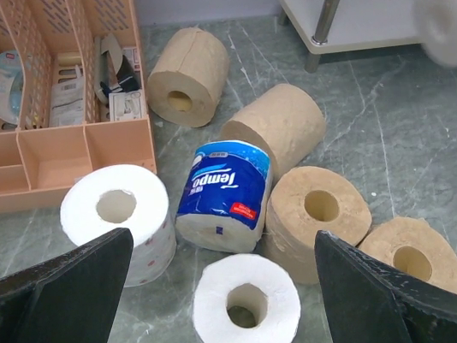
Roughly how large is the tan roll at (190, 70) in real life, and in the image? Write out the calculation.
Physical span ≈ 15.0 cm
Endpoints: (171, 122), (205, 31)
Apparent span = sqrt((205 - 171)^2 + (122 - 31)^2) = 97 px
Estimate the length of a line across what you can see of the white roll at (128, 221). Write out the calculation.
Physical span ≈ 14.1 cm
Endpoints: (79, 180), (172, 257)
Apparent span = sqrt((172 - 79)^2 + (257 - 180)^2) = 121 px
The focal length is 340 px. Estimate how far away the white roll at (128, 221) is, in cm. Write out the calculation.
Depth = focal length * physical span / apparent span = 340 * 14.1 / 121 = 39.6 cm
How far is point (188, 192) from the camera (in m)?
0.40
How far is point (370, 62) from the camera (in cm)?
69.1
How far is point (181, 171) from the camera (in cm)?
51.3
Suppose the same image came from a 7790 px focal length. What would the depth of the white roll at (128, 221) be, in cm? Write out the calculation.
Depth = focal length * physical span / apparent span = 7790 * 14.1 / 121 = 907.8 cm
